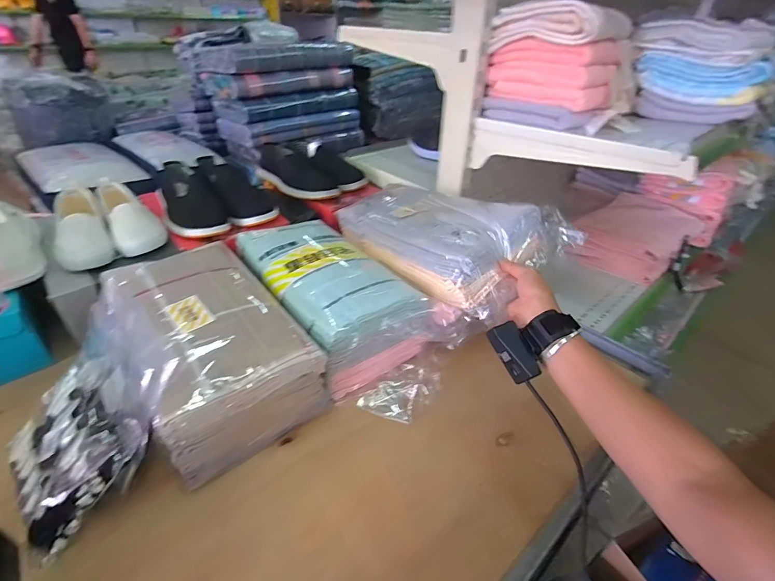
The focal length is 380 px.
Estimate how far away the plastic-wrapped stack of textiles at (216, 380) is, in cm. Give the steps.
Edge pixels: (133, 264), (250, 457)
Real size across the view ≈ 31.0 cm
Size in pixels = √((250 - 133)² + (457 - 264)²) = 226 px
Depth = focal length × real size / size in pixels = 380 × 31.0 / 226 = 52.1 cm
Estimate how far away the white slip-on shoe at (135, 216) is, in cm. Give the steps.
Edge pixels: (107, 179), (140, 256)
Real size across the view ≈ 15.3 cm
Size in pixels = √((140 - 107)² + (256 - 179)²) = 84 px
Depth = focal length × real size / size in pixels = 380 × 15.3 / 84 = 69.2 cm
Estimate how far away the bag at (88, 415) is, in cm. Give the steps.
Edge pixels: (101, 302), (43, 559)
Real size across the view ≈ 29.8 cm
Size in pixels = √((101 - 43)² + (559 - 302)²) = 263 px
Depth = focal length × real size / size in pixels = 380 × 29.8 / 263 = 43.1 cm
